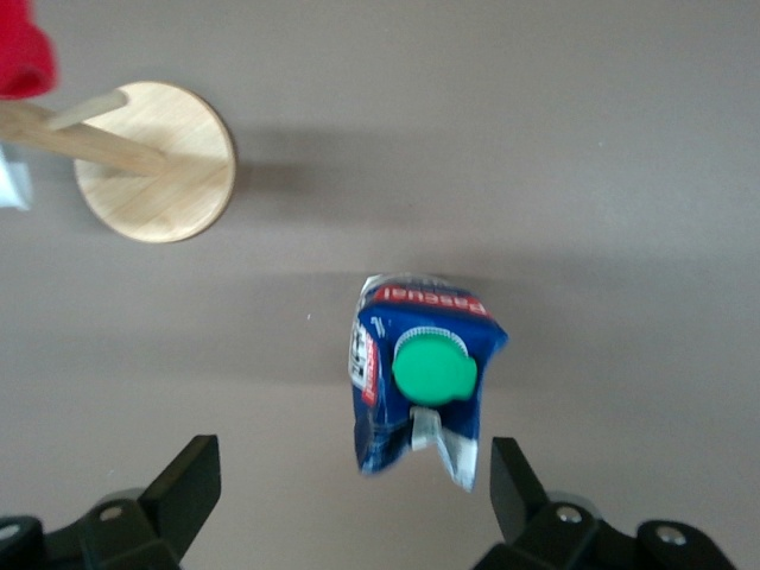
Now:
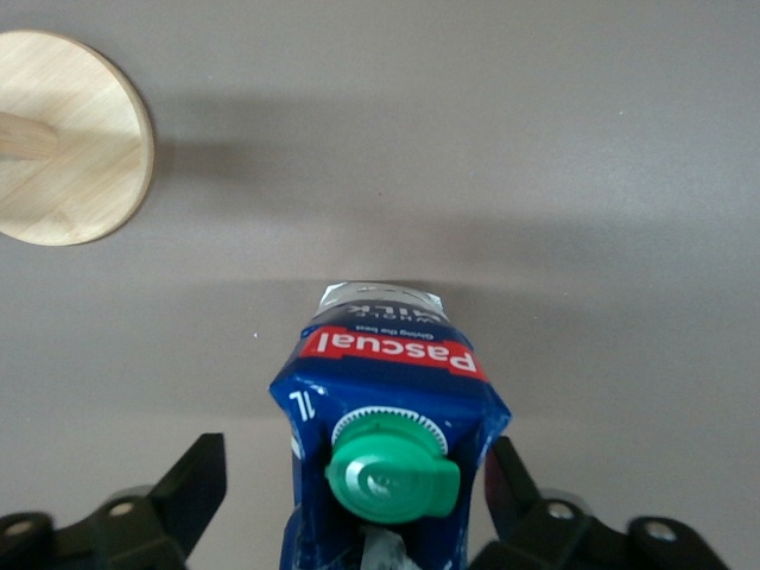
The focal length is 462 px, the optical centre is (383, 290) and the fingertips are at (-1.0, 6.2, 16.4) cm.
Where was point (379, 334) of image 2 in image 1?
[422, 290]
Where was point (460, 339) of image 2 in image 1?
[474, 300]
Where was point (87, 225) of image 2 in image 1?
[183, 226]
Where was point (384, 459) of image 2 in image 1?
[429, 358]
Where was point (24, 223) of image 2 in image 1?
[136, 225]
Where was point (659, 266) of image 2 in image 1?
[635, 266]
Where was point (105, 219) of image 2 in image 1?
[197, 222]
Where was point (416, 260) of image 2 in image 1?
[437, 258]
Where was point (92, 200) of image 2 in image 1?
[188, 207]
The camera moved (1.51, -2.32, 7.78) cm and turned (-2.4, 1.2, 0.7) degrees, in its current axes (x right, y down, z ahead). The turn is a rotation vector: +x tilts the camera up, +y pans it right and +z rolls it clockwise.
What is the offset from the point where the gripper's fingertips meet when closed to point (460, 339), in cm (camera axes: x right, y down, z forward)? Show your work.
Match in image 1: (474, 300)
Lens distortion: small
Corrected for the turn = (474, 300) rotated by (2.4, -1.2, -0.7) degrees = (464, 280)
Shift in y = 280 - 339 = -59 px
Pixels from centre = 280 - 290 = -10 px
Depth = (focal length * move down - pixels from centre * move ahead) / shift = (462 * (-2.32) - (-10) * 7.78) / (-59) = (-1071.84 - (-77.8)) / (-59) = -994.04 / (-59) = 16.8 cm
Right of the camera = (x - centre x) * depth / focal length = (460 - 383) * 16.8 / 462 = 2.8 cm
Down from the camera = (y - centre y) * depth / focal length = (339 - 290) * 16.8 / 462 = 1.8 cm
Offset = (right, down, depth) - fingertips = (2.8, 1.8, 16.8) - (-1.0, 6.2, 16.4) = (3.8, -4.4, 0.4) cm
Would closing now pinch that exact spot? no
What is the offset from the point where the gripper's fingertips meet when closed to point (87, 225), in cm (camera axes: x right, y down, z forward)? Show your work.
Match in image 1: (183, 226)
Lens distortion: small
Corrected for the turn = (183, 226) rotated by (2.4, -1.2, -0.7) degrees = (169, 208)
Shift in x = 169 - 87 = 82 px
Pixels from centre = 169 - 383 = -214 px
Depth = (focal length * move right - pixels from centre * move ahead) / shift = (462 * 1.51 - (-214) * 7.78) / 82 = (697.62 - (-1664.92)) / 82 = 2362.54 / 82 = 28.8 cm
Right of the camera ≈ -18.7 cm
Down from the camera ≈ -4.1 cm
Offset = (right, down, depth) - fingertips = (-18.7, -4.1, 28.8) - (-1.0, 6.2, 16.4) = (-17.7, -10.3, 12.4) cm
Would closing now pinch that exact spot? no
